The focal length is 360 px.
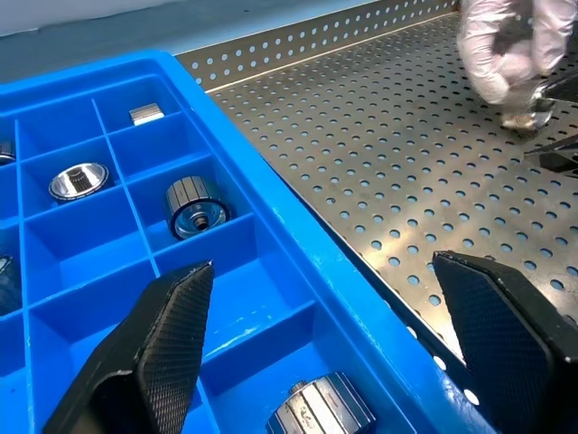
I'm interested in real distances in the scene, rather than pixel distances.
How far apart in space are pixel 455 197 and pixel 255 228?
0.15m

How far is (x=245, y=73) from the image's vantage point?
1.246ft

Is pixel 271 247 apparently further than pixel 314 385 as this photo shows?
Yes

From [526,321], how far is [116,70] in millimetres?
270

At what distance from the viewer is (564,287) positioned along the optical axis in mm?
198

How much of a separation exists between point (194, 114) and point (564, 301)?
0.23 metres

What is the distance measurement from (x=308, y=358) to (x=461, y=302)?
0.281 ft

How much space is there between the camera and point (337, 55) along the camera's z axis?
0.41 m

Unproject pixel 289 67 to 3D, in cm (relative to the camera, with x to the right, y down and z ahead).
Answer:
(-0.1, -16.9, 39.7)

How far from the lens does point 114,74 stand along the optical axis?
0.797ft

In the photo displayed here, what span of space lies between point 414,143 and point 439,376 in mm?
231

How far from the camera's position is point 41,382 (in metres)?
0.12

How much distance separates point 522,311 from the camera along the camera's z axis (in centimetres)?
6.8

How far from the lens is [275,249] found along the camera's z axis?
0.16 meters

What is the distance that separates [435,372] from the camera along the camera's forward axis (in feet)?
0.33

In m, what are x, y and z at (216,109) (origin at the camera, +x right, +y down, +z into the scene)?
(-0.042, -0.061, 0.201)

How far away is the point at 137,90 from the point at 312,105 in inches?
6.25

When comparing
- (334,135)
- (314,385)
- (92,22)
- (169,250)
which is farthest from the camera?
(92,22)

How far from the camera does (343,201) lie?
25.2 centimetres

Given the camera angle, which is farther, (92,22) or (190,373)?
(92,22)

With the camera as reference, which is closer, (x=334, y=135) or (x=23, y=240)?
(x=23, y=240)

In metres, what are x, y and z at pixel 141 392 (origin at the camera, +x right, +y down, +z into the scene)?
(-0.026, 0.030, 0.060)

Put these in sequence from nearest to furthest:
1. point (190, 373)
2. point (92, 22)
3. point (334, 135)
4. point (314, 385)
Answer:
point (190, 373) < point (314, 385) < point (334, 135) < point (92, 22)
